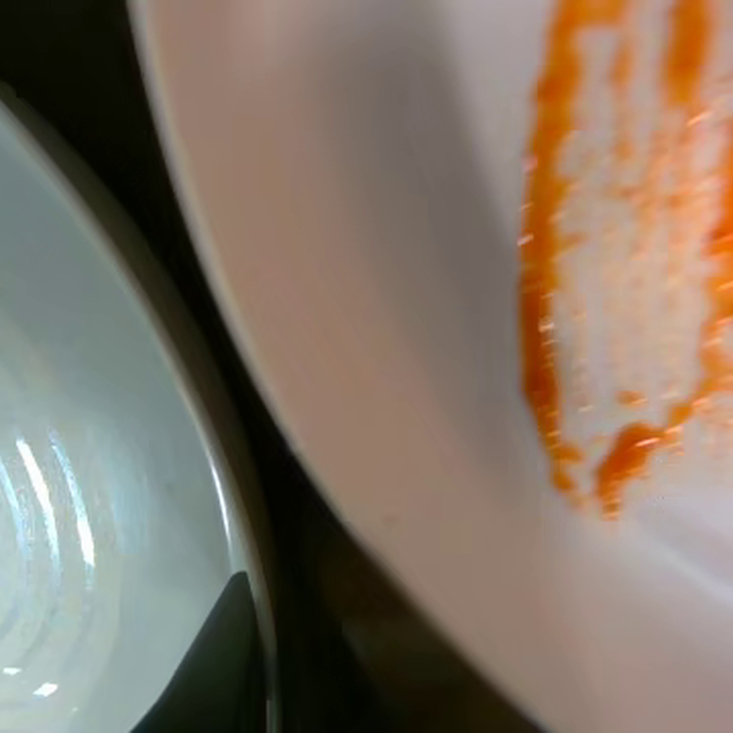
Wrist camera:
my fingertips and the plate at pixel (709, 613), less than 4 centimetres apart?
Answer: nope
